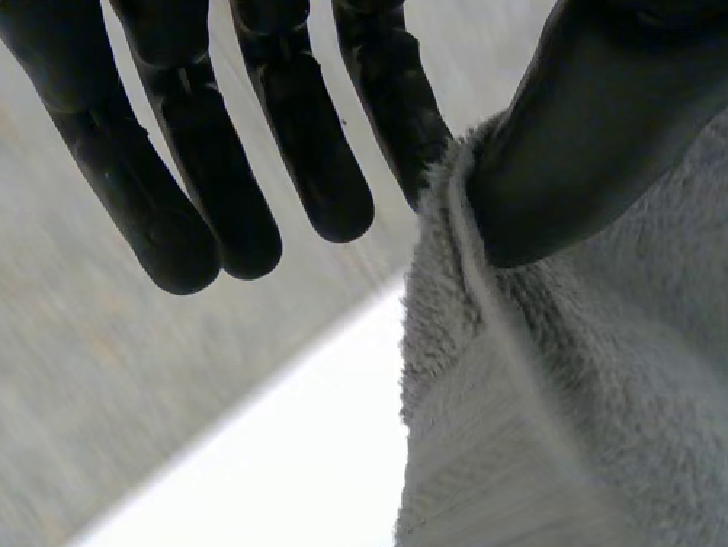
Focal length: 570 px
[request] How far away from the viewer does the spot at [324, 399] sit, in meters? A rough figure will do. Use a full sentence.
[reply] The spot at [324, 399] is at a depth of 0.60 m.
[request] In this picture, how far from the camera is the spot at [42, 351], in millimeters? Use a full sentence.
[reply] Seen from the camera, the spot at [42, 351] lies at a depth of 597 mm.
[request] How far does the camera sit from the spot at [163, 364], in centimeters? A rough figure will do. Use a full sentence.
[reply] In camera coordinates, the spot at [163, 364] has a depth of 65 cm.
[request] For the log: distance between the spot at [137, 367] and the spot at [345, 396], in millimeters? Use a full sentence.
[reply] Taking depth into account, the spot at [137, 367] and the spot at [345, 396] are 245 mm apart.
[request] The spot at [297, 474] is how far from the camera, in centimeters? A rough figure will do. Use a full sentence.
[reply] The camera is separated from the spot at [297, 474] by 52 cm.
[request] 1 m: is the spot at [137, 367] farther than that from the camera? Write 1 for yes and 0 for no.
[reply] 0
